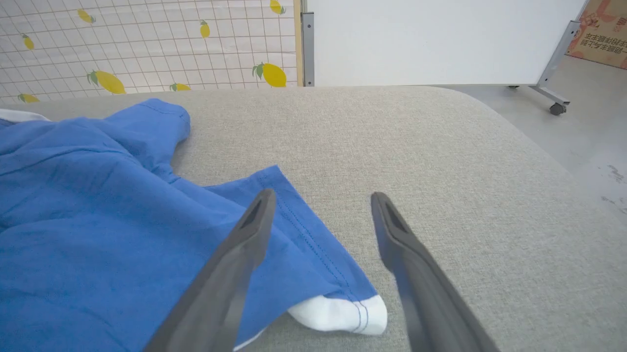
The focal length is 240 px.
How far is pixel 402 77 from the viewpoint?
3.587 feet

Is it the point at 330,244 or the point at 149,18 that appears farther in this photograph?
the point at 149,18

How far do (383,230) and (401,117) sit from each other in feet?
0.909

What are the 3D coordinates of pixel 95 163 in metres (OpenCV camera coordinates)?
(-0.151, -0.009, 0.164)

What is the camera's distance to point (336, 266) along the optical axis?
157 millimetres

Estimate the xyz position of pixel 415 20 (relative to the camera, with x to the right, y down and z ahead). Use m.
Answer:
(0.405, -0.617, 0.944)

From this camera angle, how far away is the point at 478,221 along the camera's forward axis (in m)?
0.199

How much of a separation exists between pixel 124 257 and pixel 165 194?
0.149 ft

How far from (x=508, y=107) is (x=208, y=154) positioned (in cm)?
129.8

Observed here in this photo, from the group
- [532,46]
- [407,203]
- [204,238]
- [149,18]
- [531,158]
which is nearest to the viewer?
[204,238]

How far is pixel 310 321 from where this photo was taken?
13.5 cm

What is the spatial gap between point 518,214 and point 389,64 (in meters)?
1.006

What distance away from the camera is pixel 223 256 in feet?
0.238

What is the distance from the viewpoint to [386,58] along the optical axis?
1034 millimetres

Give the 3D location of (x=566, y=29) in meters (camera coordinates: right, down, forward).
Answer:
(1.070, -0.621, 0.961)

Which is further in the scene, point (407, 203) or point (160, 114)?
point (160, 114)

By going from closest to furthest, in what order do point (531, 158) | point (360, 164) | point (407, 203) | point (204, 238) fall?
point (204, 238)
point (407, 203)
point (360, 164)
point (531, 158)

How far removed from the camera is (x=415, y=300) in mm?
64

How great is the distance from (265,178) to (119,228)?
107mm

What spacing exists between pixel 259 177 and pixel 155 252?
9.1 cm

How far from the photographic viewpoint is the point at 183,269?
0.152 m

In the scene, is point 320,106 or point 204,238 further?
point 320,106

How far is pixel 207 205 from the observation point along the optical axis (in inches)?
7.08
